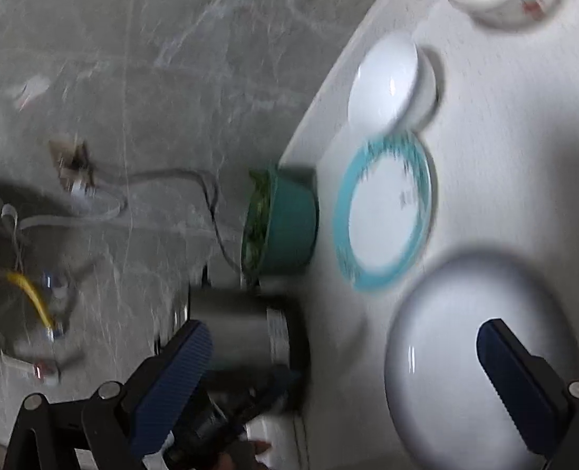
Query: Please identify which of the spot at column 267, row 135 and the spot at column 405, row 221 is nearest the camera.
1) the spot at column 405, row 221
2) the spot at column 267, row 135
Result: 1
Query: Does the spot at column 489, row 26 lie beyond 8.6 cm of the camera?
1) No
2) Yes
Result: 2
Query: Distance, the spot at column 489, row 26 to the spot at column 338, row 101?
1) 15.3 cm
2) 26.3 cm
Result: 2
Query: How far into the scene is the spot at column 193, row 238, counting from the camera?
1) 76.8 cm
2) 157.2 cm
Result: 1
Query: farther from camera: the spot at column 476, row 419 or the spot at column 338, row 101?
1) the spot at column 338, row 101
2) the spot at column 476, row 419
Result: 1
